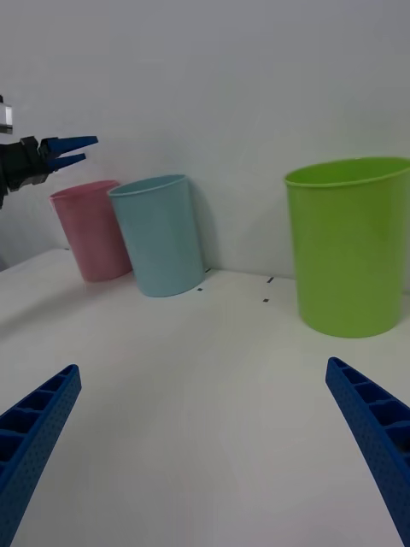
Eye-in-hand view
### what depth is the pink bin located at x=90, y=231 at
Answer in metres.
0.740 metres

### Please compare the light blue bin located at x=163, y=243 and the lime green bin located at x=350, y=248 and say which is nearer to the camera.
the lime green bin

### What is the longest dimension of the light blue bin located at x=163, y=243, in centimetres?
25.3 centimetres

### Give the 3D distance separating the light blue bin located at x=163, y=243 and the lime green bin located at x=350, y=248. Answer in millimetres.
337 millimetres

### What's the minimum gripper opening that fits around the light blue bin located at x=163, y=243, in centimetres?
14.7 centimetres

